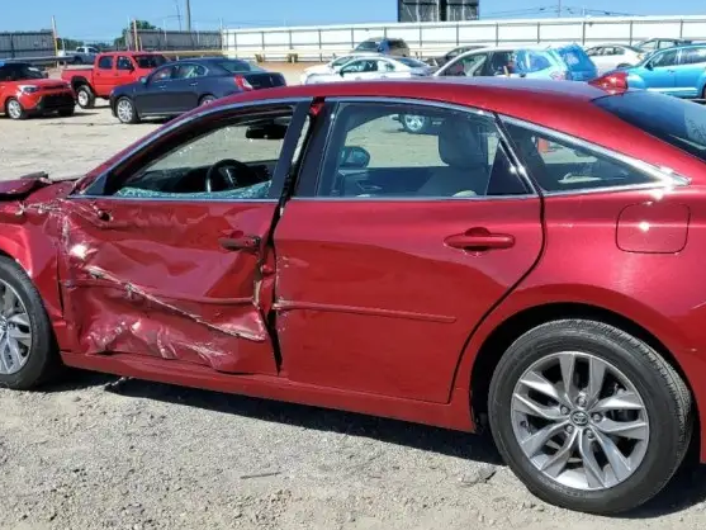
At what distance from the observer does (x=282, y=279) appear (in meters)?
3.92

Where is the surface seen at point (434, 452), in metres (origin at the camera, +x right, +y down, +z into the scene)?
(0.36, 0.82, 4.09)

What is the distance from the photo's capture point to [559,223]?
3284 millimetres

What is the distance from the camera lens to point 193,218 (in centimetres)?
422

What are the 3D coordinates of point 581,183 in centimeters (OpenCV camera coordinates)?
(83, -30, 335)

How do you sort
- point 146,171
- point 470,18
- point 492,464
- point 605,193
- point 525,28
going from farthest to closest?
point 470,18 > point 525,28 > point 146,171 > point 492,464 > point 605,193

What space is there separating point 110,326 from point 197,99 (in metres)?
19.4

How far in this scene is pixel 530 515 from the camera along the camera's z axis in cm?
347

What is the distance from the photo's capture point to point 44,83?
26.7 metres

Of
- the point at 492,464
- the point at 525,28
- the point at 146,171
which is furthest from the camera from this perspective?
the point at 525,28

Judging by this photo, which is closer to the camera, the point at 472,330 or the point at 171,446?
the point at 472,330

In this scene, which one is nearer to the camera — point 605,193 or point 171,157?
point 605,193

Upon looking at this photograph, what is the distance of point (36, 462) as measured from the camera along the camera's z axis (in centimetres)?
423

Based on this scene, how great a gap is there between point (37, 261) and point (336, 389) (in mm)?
1768

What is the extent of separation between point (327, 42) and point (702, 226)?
59164 millimetres

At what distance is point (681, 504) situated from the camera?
11.3 feet

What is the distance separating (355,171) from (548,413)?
4.31 ft

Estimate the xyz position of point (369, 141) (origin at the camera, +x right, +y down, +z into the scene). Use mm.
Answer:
(70, -510, 3857)

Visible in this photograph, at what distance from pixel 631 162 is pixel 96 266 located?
2.57 metres

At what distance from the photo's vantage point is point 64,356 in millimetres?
4799

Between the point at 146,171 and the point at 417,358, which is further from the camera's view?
the point at 146,171

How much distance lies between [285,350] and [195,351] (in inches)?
19.7

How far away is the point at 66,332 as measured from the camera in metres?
4.72
